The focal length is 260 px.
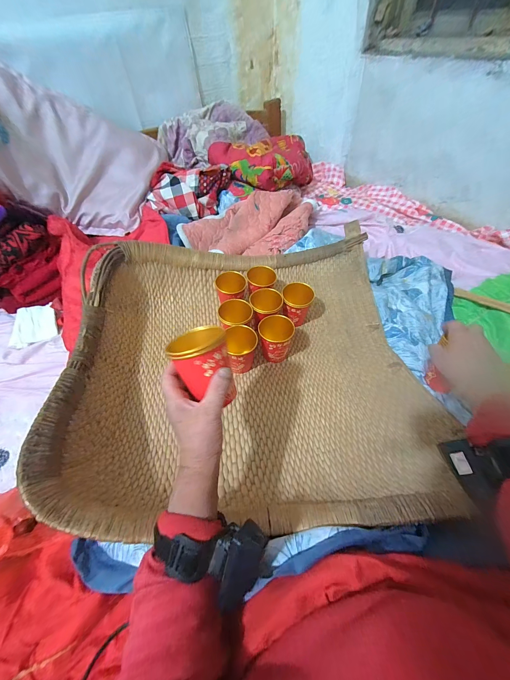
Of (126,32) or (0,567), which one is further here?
(126,32)

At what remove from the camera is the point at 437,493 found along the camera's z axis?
337 millimetres

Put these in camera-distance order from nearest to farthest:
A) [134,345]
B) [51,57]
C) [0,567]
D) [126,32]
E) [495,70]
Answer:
[0,567], [134,345], [495,70], [51,57], [126,32]

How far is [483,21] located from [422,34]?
18.3cm

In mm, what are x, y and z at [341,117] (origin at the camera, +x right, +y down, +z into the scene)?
(383, -986, 1135)

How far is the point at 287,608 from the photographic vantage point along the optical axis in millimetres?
255

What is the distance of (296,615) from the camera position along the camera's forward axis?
0.252m

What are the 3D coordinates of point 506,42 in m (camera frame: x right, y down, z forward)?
(0.735, -0.871, 0.749)

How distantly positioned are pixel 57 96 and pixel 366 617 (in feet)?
4.700

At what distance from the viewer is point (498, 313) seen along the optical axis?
25.55 inches

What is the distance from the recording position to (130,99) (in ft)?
3.348

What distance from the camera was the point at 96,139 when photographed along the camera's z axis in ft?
3.004

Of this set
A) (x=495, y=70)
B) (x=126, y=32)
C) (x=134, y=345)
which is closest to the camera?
(x=134, y=345)

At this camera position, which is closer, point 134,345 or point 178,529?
point 178,529

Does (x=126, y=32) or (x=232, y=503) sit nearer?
(x=232, y=503)

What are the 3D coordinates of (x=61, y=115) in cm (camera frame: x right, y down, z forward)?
(-64.9, -75.5, 86.0)

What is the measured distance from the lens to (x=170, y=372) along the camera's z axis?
1.013ft

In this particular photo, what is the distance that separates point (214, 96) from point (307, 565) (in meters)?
1.666

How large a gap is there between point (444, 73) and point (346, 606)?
138.7 cm

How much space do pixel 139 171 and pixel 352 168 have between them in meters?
0.952

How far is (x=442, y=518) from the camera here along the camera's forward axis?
309mm

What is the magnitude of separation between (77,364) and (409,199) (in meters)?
1.263

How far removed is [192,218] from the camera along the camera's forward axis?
0.929 m
